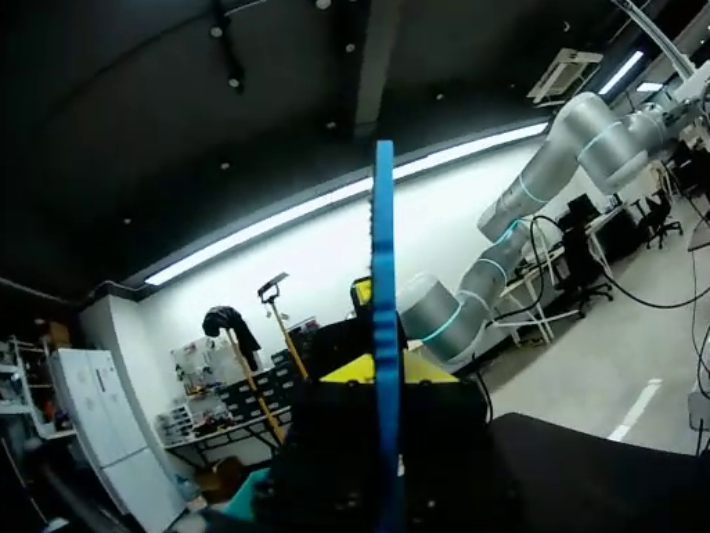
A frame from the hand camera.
How far off is the spot at column 274, row 150 from whoever took this picture?
Answer:
3.34 m.
What's the extra depth of the spot at column 306, row 172 beyond the spot at column 255, row 360?
Answer:
0.87 m.
camera-to-spot at column 525, row 83 minus camera-to-spot at column 259, row 330?
Answer:
0.59 m.
Now find how far the spot at column 259, row 330 is from the spot at column 314, row 220.
Answer:
1.42 m.
Find the depth of the spot at column 314, row 220.
Answer:
3.42 m.
Give an estimate of the distance between the spot at column 255, row 360 and the spot at column 525, row 83.
Answer:
5.66 m.
